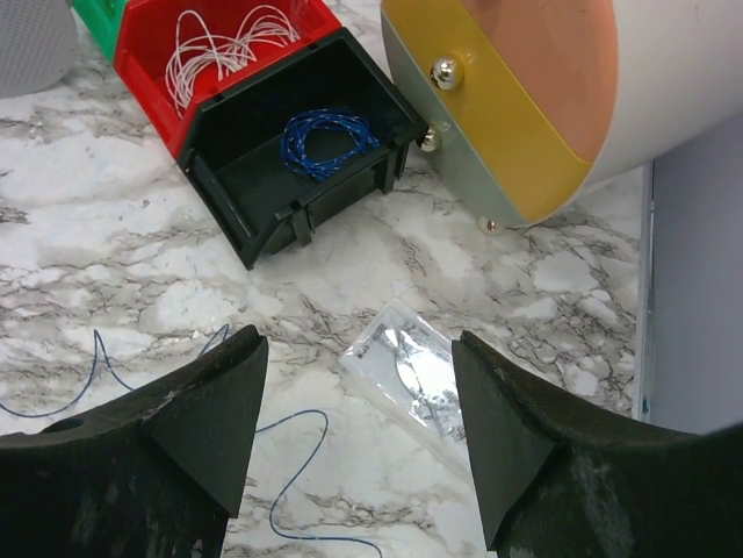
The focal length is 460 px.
Going from the top of the image toward the bottom, which do you get to later: the grey perforated spool or the blue coil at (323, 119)? The blue coil.
If I exchange the positions of the blue coil and the grey perforated spool, which way does the blue coil travel in this photo, left or right? Left.
A crop window is centered on the grey perforated spool. To re-center it on the blue coil, which way should it slide, right or left? Right.
With scissors working down from the picture's top, which of the blue coil or the grey perforated spool do they reach first? The grey perforated spool.
